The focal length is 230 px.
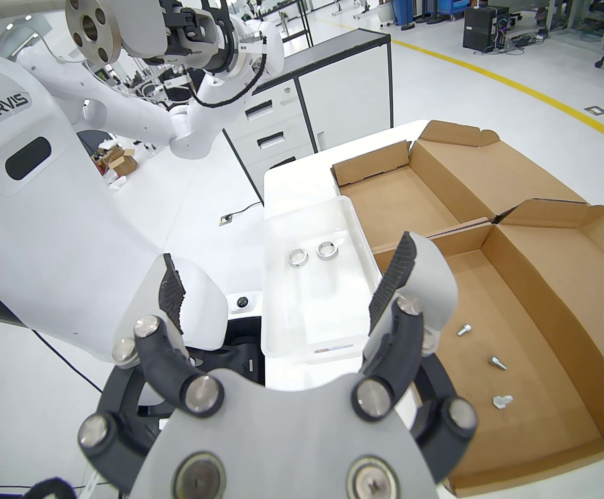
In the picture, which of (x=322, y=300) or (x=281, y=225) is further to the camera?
(x=281, y=225)

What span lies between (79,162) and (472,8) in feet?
14.619

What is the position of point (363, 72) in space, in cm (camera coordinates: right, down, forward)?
(28.2, -66.3, 85.9)

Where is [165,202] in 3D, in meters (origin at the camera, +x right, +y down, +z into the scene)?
(-1.569, -0.472, 2.792)

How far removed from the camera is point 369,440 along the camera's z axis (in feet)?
0.161

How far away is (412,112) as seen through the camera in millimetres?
2190

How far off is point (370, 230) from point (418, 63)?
3722mm

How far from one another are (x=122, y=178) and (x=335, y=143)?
4.223 metres

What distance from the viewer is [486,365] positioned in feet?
0.971

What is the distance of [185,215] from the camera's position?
7.878 feet

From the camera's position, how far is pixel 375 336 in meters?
0.079

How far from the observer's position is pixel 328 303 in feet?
1.442

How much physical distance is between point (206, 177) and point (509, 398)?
9.959 ft

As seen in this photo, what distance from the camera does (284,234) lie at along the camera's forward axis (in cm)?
55.5

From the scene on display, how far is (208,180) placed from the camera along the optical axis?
2.726 meters

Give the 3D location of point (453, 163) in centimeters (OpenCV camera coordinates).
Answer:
(37.0, -17.7, 49.7)

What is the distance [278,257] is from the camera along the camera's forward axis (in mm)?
562

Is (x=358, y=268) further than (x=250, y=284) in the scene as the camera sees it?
No

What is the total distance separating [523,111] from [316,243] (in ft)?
7.961

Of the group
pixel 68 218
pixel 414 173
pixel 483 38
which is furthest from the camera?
pixel 483 38

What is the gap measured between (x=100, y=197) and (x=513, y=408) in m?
0.652

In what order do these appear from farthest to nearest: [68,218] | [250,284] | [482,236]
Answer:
[250,284] > [482,236] > [68,218]

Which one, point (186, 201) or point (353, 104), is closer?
point (353, 104)
